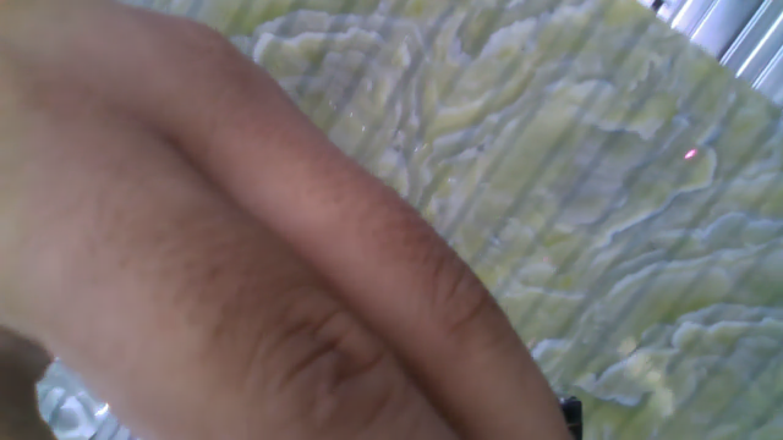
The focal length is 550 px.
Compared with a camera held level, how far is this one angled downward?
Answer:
78 deg.
